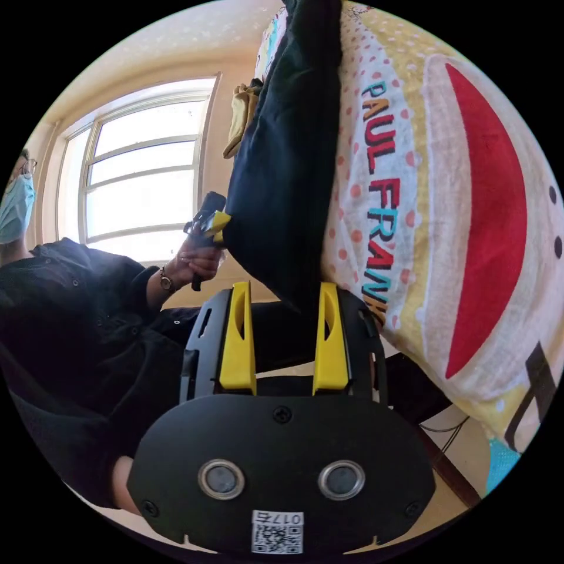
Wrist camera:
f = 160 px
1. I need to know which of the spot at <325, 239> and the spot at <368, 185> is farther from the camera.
the spot at <325, 239>
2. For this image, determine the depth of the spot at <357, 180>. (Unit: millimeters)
about 112 mm
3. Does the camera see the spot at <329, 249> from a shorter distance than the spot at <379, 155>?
no
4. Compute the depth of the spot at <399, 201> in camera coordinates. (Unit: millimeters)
about 85 mm
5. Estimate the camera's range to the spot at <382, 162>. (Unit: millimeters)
about 86 mm
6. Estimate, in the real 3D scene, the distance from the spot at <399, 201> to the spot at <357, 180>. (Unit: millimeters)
about 44 mm
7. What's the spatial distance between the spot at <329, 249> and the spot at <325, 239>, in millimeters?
about 13 mm
